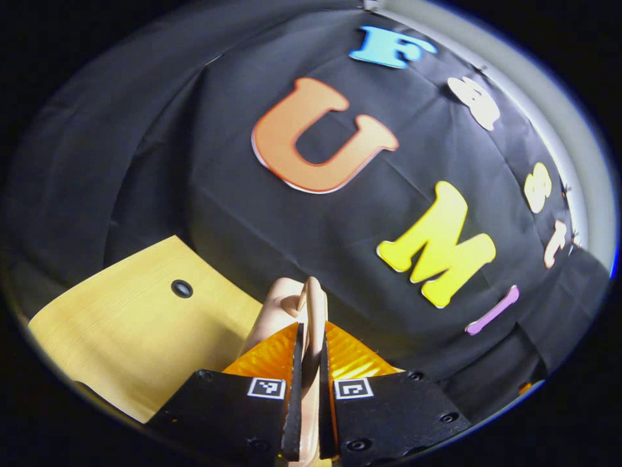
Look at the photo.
Operator: Depth check: which is nearer the camera, the point at <425, 167> or the point at <227, 285>?
Robot: The point at <425, 167>.
Operator: depth from camera for the point at <207, 327>
Robot: 34.2 centimeters.
Operator: depth check: the point at <390, 138> beyond the point at <150, 235>? Yes or no?
Robot: No.
